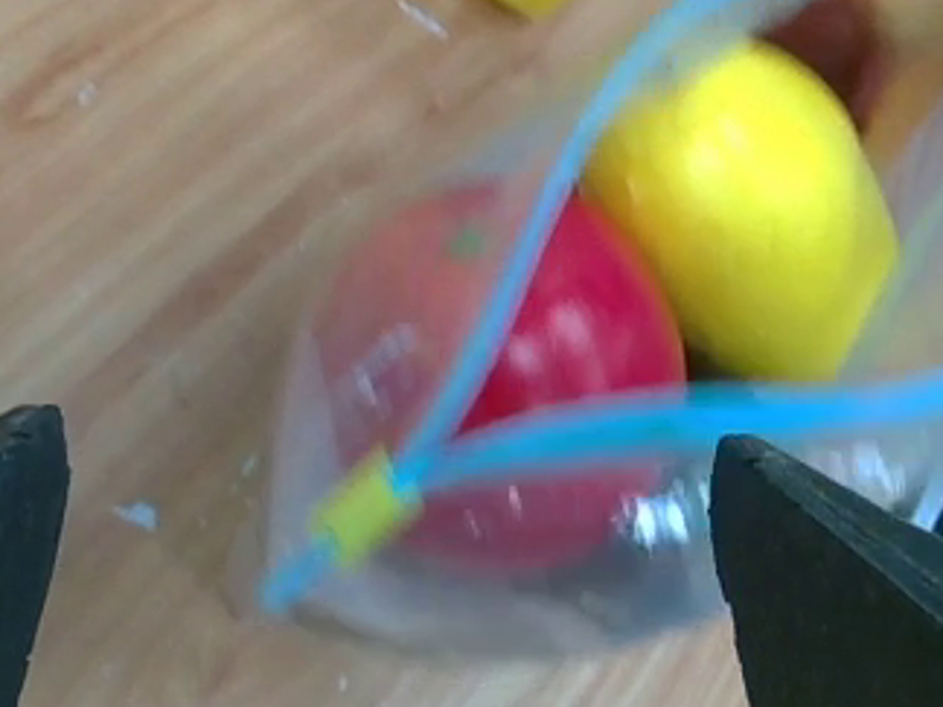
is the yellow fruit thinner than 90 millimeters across Yes
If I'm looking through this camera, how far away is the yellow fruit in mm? 233 millimeters
